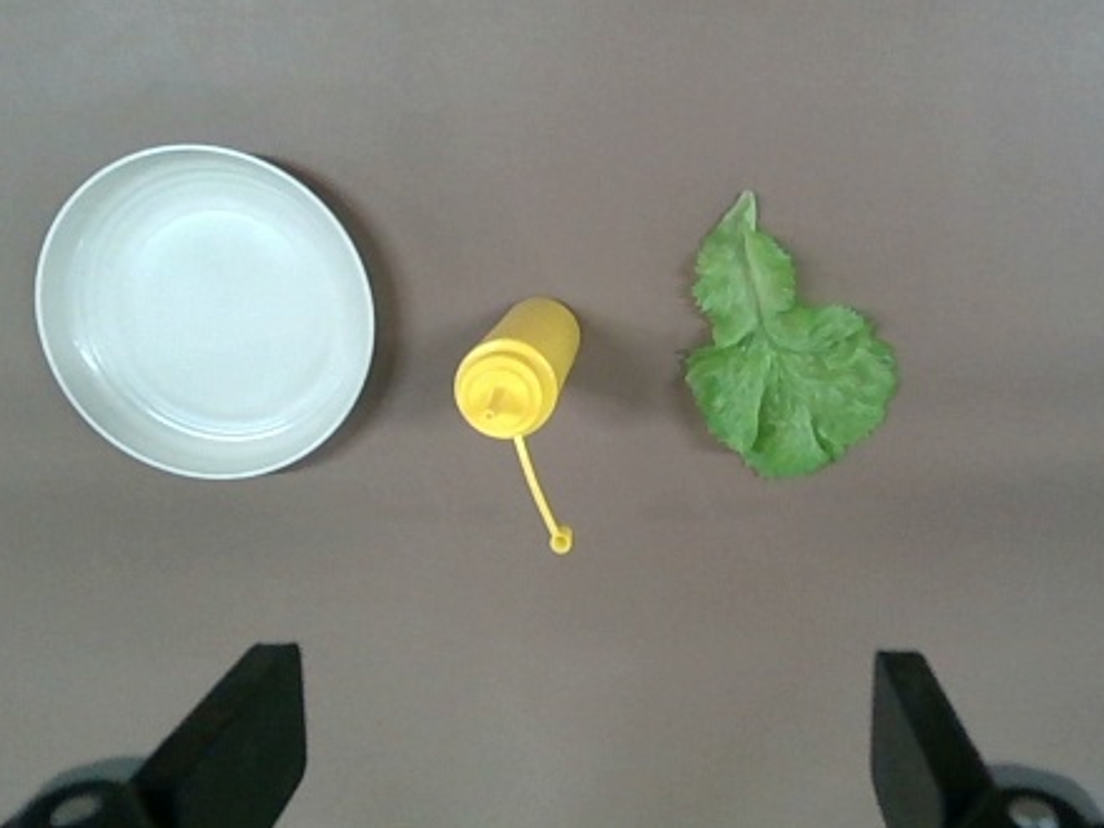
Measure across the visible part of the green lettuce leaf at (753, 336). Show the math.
Actual size ≈ 14.0 cm
Edge pixels: (695, 273), (851, 442)
Size in pixels = √((851 - 695)² + (442 - 273)²) = 230 px
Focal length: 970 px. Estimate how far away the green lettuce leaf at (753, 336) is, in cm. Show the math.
Depth = focal length × actual size / size in pixels = 970 × 14.0 / 230 = 59.0 cm
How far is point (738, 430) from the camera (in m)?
0.570
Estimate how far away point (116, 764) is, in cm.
64.4
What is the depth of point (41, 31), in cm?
55.7
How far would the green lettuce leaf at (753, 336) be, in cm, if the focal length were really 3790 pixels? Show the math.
Depth = focal length × actual size / size in pixels = 3790 × 14.0 / 230 = 230.7 cm
